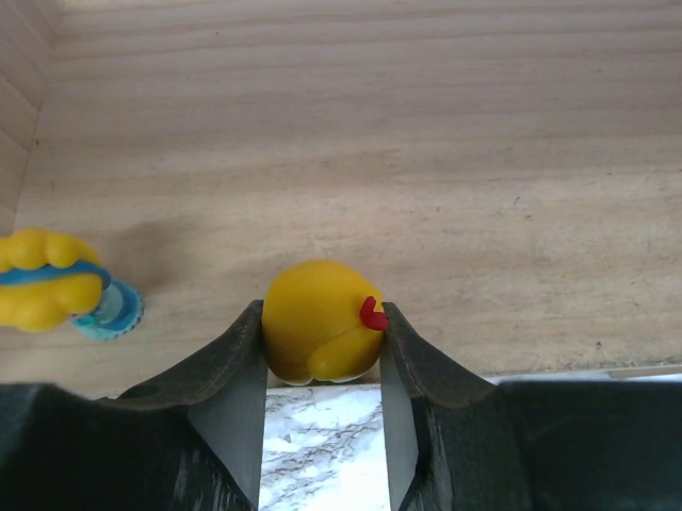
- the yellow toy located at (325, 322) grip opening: 1.4 inches
